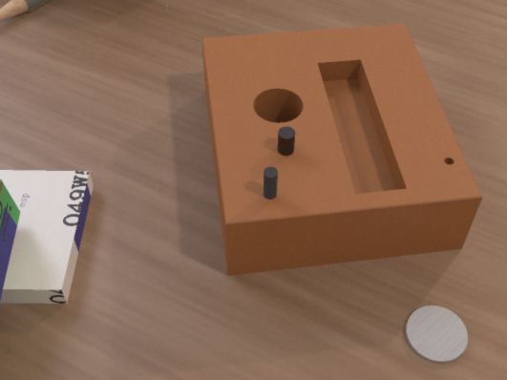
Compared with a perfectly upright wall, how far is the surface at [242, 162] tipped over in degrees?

90

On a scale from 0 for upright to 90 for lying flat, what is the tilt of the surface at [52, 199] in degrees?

90

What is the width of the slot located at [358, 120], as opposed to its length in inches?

0.8

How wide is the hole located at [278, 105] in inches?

0.8

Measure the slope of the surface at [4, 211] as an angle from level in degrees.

90

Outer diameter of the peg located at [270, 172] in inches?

0.2

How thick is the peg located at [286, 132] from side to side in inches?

0.3

